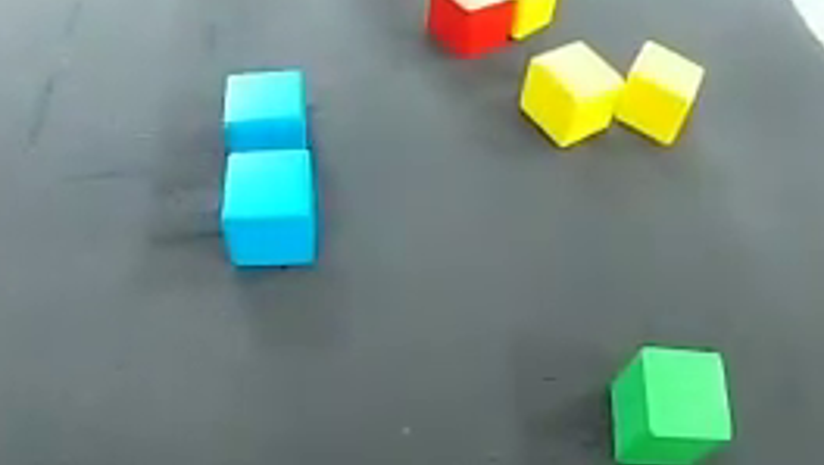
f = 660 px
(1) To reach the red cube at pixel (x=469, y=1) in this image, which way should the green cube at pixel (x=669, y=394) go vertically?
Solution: up
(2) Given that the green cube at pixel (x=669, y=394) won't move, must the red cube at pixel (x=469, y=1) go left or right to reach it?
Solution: right
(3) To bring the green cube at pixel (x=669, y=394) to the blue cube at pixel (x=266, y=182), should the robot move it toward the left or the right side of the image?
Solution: left
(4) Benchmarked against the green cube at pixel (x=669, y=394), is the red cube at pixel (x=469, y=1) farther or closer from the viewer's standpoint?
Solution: farther
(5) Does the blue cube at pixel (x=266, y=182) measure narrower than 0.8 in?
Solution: No
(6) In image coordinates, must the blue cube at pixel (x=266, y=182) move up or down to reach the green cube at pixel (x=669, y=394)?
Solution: down
